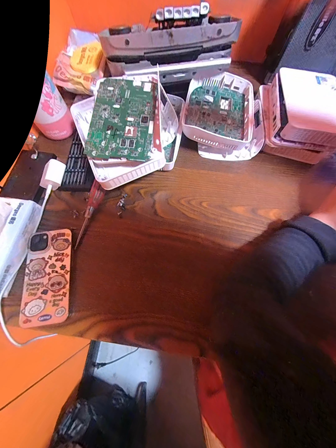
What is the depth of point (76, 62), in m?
0.38
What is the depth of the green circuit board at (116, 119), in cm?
28.6
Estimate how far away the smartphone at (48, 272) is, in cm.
27.0
